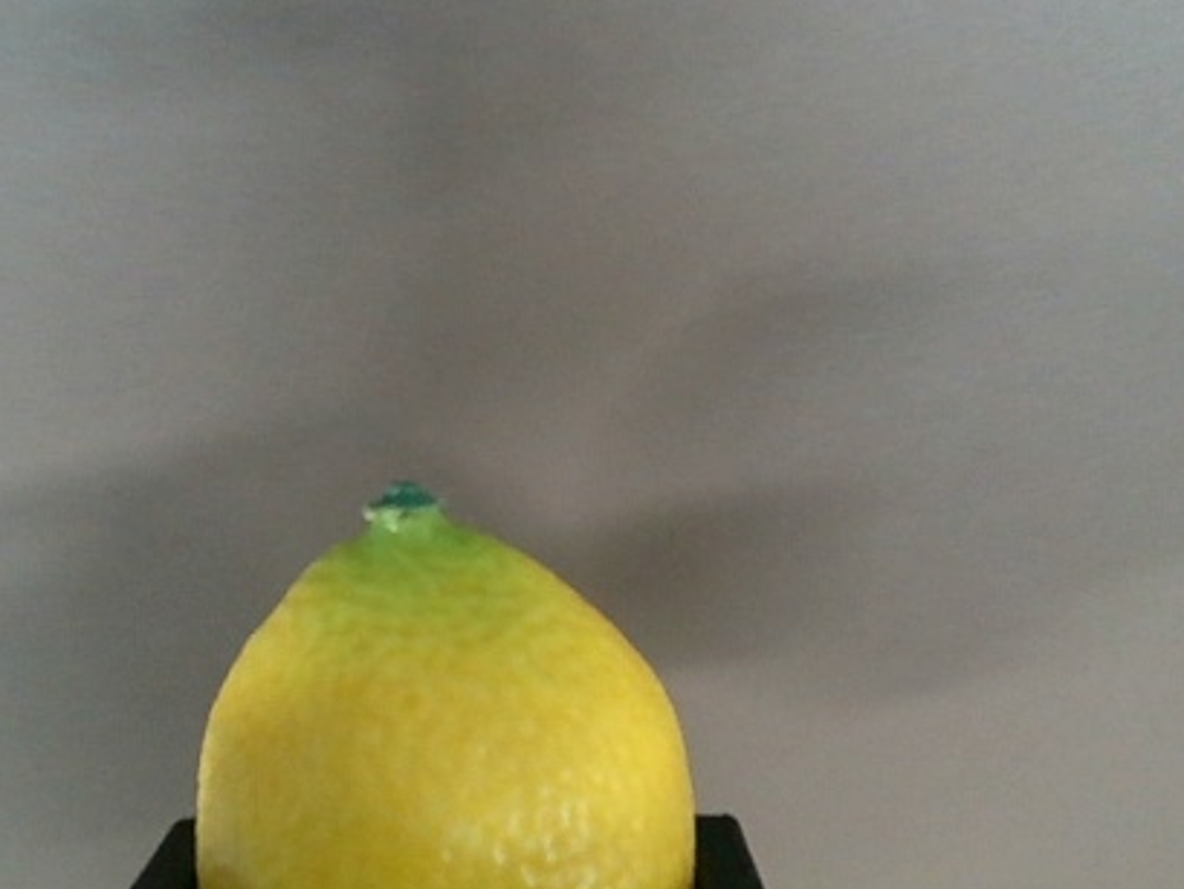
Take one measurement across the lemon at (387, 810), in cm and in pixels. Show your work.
True size ≈ 5.9 cm
Opposite edges: (198, 810), (693, 810)
Size in pixels = 693 - 198 = 495 px
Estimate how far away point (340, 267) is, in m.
0.189
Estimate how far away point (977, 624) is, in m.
0.213
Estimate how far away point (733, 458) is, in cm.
20.1
